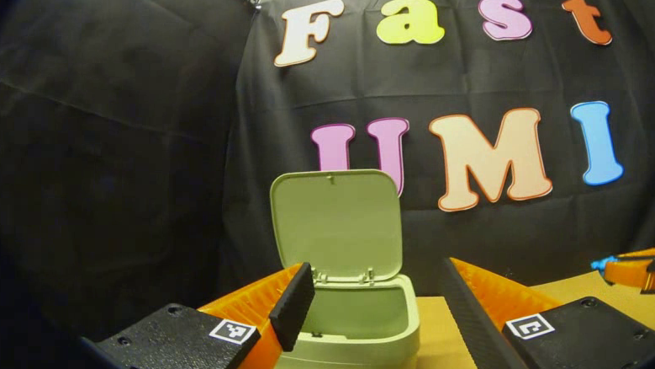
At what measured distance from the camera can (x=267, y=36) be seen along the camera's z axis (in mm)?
882

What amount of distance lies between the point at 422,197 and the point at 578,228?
1.709 feet

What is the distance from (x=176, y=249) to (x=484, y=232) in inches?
34.28

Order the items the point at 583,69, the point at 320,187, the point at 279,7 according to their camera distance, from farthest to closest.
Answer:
the point at 279,7 > the point at 583,69 > the point at 320,187

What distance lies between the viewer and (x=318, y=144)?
0.814 metres

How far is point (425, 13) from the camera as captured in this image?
2.210 feet

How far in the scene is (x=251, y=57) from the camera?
0.902 meters

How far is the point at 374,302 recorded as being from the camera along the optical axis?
1.258 ft

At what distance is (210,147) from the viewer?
2.684 feet

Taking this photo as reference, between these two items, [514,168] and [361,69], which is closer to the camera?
[514,168]

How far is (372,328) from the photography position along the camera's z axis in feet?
1.323

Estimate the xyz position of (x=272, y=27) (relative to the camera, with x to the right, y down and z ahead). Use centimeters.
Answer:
(-25.1, -67.9, 87.8)

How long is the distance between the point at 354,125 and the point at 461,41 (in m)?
0.459

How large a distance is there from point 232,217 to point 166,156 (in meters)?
0.363

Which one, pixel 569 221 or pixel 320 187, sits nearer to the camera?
pixel 320 187

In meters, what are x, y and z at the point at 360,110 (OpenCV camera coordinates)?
(0.094, -0.245, 0.758)

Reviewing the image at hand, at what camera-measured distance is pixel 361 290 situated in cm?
38.5
